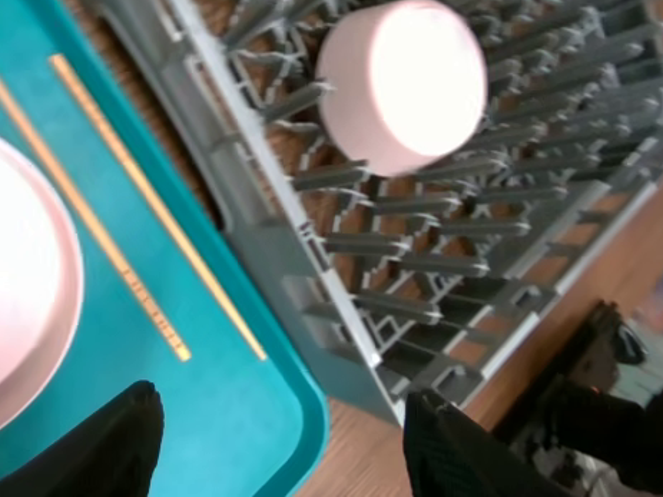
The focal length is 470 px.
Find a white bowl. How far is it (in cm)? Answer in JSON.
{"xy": [403, 66], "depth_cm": 27.4}
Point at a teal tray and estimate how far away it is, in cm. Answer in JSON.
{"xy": [247, 411], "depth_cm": 33.5}
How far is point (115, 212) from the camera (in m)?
0.289
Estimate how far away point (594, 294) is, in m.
0.528
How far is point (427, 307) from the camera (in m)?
0.301
